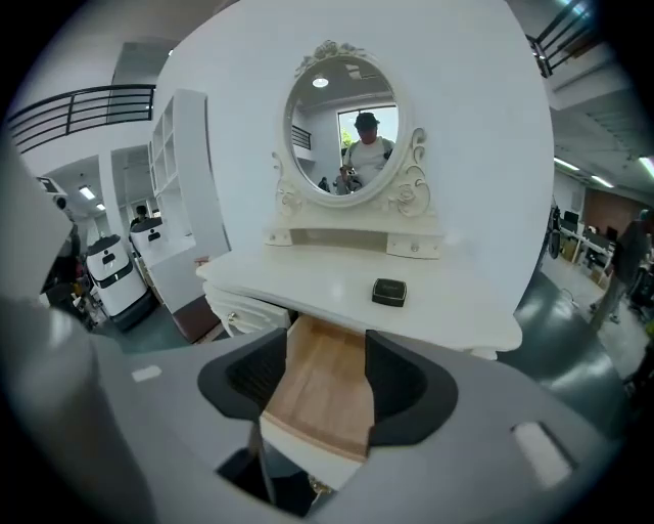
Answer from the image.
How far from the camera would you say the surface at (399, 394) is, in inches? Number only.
2.2
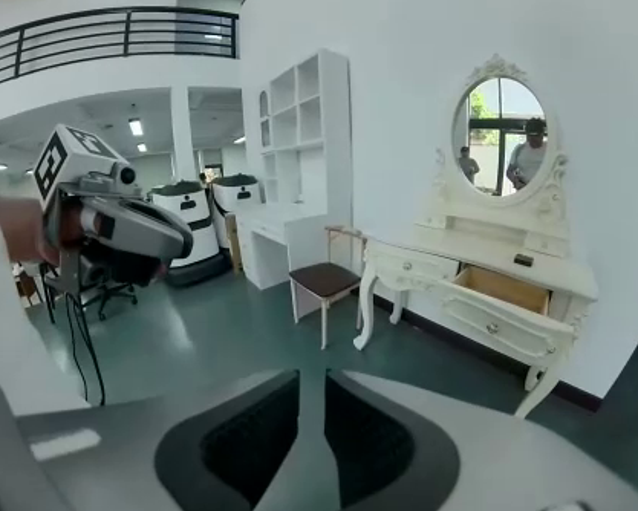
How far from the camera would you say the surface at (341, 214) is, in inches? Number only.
69.4
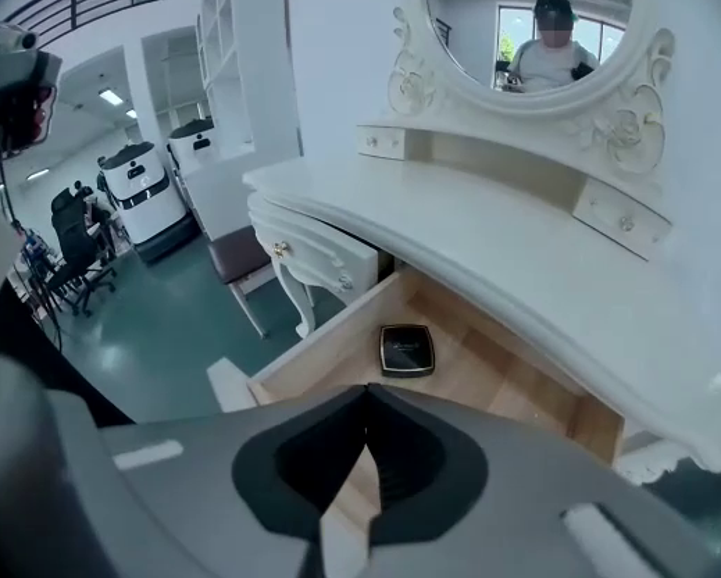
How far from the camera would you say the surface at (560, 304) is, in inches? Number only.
5.5
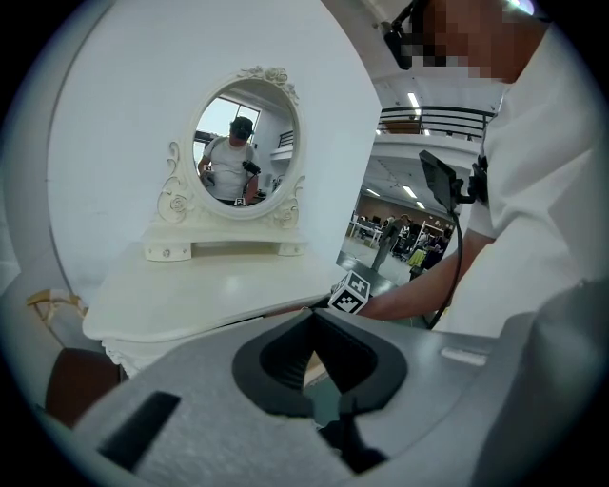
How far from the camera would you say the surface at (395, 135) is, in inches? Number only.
80.7
